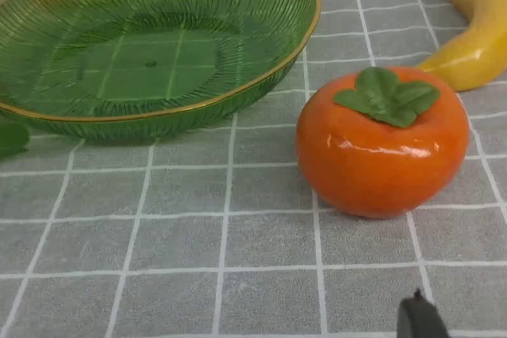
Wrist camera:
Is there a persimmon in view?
yep
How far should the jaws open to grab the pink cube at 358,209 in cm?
pink cube not visible
